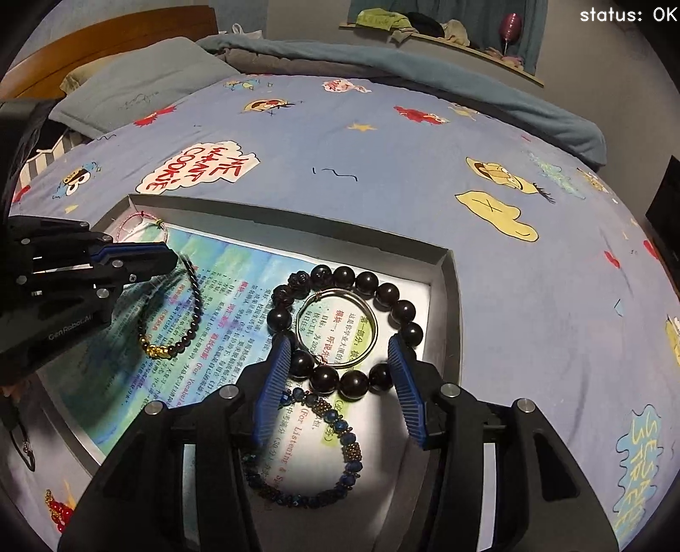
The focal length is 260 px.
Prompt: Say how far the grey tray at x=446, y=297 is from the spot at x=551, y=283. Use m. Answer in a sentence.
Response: Measured point to point, the grey tray at x=446, y=297 and the spot at x=551, y=283 are 0.141 meters apart.

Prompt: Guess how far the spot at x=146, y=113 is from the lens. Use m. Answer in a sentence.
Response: Measured from the camera, the spot at x=146, y=113 is 0.450 meters away.

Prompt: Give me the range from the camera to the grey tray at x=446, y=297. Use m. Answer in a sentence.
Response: The grey tray at x=446, y=297 lies at roughly 0.133 meters from the camera.

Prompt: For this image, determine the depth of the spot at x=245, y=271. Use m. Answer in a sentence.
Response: The depth of the spot at x=245, y=271 is 0.172 meters.

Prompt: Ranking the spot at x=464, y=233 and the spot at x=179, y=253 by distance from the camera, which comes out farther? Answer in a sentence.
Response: Between the spot at x=464, y=233 and the spot at x=179, y=253, the more distant from the lens is the spot at x=464, y=233.

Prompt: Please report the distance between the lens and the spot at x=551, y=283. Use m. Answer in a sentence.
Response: The spot at x=551, y=283 lies at roughly 0.177 meters from the camera.

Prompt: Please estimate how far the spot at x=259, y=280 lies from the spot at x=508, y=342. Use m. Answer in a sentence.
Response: The distance of the spot at x=259, y=280 from the spot at x=508, y=342 is about 0.171 meters.

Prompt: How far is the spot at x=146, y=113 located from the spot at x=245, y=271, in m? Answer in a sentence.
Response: The distance from the spot at x=146, y=113 to the spot at x=245, y=271 is 0.678 meters.

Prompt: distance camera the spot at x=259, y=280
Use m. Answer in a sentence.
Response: Measured from the camera, the spot at x=259, y=280 is 0.167 meters away.

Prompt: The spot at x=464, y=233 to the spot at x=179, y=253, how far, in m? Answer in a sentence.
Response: The spot at x=179, y=253 lies at a distance from the spot at x=464, y=233 of about 0.241 meters.

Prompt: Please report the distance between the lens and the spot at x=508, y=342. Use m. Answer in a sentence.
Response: Measured from the camera, the spot at x=508, y=342 is 0.142 meters away.

